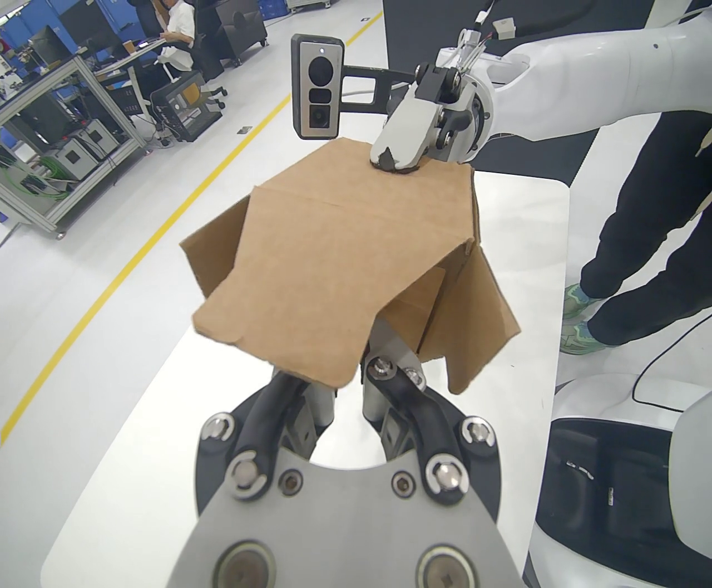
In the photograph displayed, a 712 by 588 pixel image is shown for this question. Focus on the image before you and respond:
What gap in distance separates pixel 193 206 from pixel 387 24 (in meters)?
1.650

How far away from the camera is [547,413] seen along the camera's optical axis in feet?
1.045

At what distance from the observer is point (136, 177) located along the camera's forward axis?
230.3 cm

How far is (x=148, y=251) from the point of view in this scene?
1.728 meters

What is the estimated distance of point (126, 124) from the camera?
225.8 cm

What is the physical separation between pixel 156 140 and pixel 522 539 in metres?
3.687

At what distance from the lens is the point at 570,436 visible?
0.630 metres

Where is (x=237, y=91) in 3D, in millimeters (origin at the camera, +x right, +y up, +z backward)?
(-1229, 2289, -2849)

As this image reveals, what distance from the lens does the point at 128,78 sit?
7.176ft

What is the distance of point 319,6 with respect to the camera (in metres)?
4.231

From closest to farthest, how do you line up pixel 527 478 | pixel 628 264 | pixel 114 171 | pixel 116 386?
pixel 527 478
pixel 628 264
pixel 116 386
pixel 114 171

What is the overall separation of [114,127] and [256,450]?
3.474 metres

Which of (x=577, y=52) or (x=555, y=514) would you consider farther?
(x=555, y=514)

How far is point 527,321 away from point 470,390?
13.4 cm

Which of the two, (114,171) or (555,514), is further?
(114,171)

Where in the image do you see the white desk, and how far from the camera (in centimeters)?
(128, 434), 42.2 centimeters

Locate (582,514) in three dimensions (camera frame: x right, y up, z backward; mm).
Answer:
(543, -502, -549)

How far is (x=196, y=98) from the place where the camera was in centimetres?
238.9
